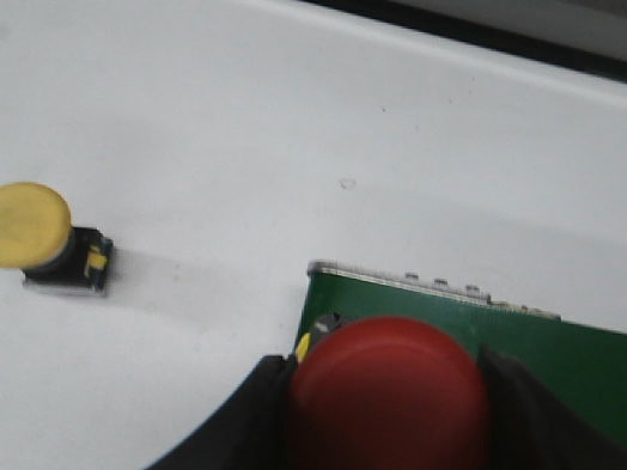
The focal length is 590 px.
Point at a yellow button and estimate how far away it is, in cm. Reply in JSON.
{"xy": [36, 220], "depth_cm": 23.9}
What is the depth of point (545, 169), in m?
0.363
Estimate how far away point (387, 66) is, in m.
0.371
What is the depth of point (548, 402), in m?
0.098
